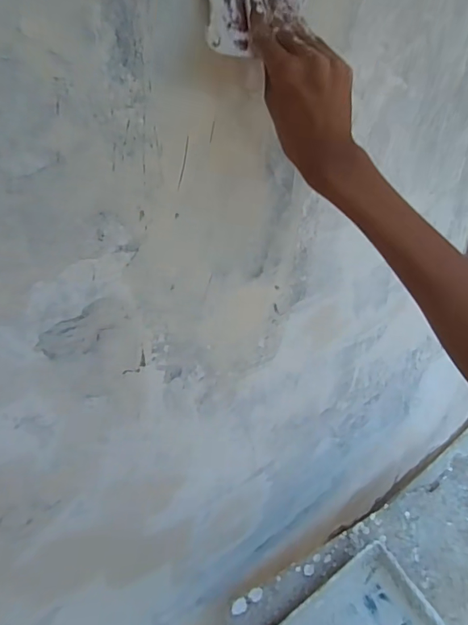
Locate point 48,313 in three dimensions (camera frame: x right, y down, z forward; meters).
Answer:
(-0.166, -0.002, 0.449)

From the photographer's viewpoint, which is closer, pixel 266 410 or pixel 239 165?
pixel 239 165

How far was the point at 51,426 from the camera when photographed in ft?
1.77

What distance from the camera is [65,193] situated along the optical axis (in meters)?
0.39

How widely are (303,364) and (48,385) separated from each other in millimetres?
382

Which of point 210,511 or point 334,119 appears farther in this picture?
point 210,511

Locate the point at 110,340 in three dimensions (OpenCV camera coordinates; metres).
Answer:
(-0.125, 0.027, 0.505)

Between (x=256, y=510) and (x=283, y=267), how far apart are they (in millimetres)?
620

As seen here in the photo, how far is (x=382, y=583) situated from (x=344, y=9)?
110.5cm

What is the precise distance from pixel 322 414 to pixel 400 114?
58.0 centimetres

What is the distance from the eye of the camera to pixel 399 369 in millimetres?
996

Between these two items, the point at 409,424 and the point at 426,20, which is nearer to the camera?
the point at 426,20

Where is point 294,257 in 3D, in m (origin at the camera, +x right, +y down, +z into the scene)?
(0.083, -0.073, 0.568)

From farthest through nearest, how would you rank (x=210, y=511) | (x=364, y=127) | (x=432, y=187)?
(x=210, y=511) > (x=432, y=187) > (x=364, y=127)

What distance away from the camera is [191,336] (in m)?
0.56

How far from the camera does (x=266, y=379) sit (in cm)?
69.7

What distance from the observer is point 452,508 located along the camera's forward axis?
3.507ft

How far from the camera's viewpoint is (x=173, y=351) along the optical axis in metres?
0.56

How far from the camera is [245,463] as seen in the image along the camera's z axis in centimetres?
82.1

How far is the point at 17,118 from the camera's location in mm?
341

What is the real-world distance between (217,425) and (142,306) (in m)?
0.28

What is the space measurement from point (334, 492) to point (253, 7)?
3.670 ft

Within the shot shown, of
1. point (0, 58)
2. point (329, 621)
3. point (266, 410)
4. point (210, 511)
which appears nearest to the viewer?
point (0, 58)
